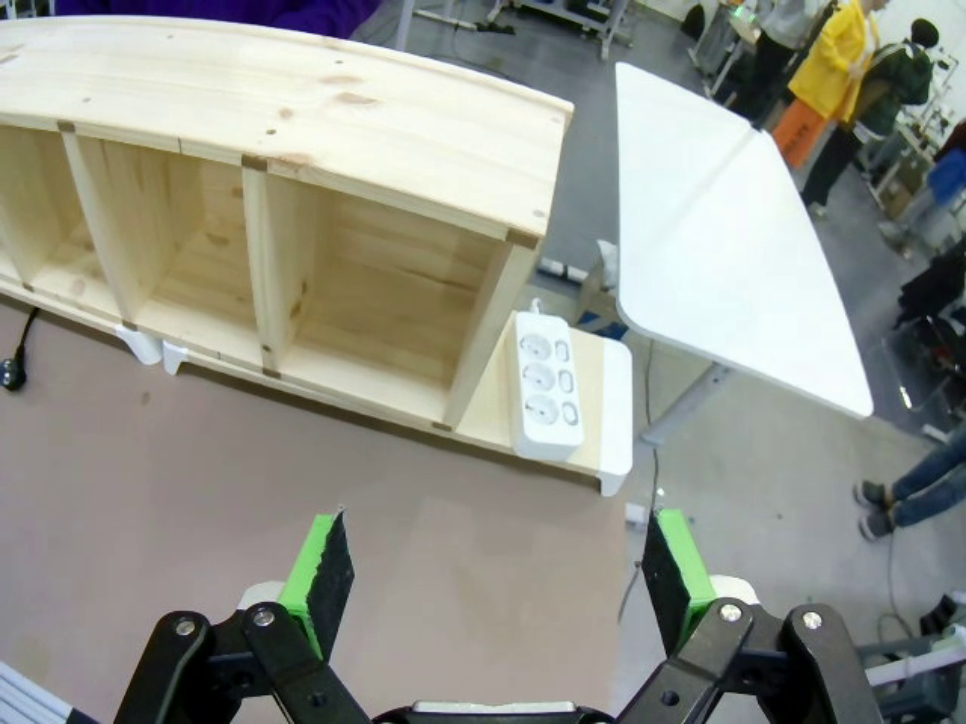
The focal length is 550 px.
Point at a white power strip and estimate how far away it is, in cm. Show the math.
Position in the image: (548, 385)
Opposite edges: (512, 386), (577, 386)
Size in pixels = 577 - 512 = 65 px
Real size ≈ 7.3 cm
Depth = focal length * real size / size in pixels = 550 * 7.3 / 65 = 61.8 cm
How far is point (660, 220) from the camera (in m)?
1.046
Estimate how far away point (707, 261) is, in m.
1.008
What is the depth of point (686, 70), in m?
4.464
